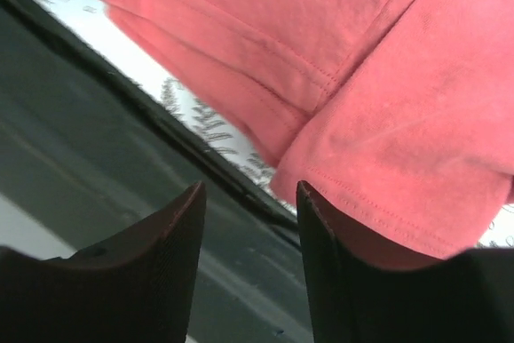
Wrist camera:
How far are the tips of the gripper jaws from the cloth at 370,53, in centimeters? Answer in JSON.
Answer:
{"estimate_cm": 8.0}
